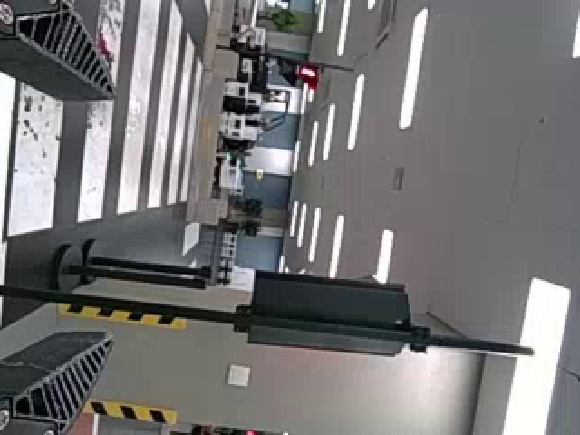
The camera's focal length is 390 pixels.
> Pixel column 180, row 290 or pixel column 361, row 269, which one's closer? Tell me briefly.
Pixel column 180, row 290, by the look of it.
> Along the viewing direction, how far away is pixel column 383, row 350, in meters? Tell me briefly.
Approximately 1.80 meters.
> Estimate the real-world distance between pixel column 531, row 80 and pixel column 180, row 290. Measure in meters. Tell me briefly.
roughly 2.56 meters
